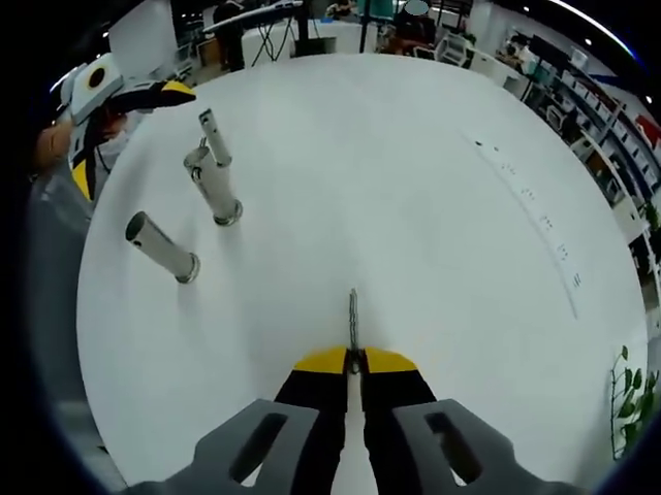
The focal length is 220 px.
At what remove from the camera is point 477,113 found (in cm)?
30.2

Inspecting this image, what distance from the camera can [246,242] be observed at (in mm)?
160

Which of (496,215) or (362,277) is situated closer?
(362,277)

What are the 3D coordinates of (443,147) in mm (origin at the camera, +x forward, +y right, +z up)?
(228, 123, 129)

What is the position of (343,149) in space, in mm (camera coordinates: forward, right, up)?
(212, -1, 108)

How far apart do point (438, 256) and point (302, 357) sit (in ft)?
0.41

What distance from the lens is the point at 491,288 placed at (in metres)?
0.15

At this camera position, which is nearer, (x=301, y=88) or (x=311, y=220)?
(x=311, y=220)

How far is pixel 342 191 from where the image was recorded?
0.609 ft

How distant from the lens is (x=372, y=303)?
0.14 meters

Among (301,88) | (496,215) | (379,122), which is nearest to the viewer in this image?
(496,215)

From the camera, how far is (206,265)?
5.88 inches

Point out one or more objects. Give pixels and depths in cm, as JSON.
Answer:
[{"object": "held cotter pin", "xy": [351, 316], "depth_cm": 14.0}]

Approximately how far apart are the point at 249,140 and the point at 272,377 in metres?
0.24

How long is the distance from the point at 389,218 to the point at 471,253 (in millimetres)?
78

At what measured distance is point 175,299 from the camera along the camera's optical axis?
135 millimetres

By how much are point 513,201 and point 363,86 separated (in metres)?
0.30

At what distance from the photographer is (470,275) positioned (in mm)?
156
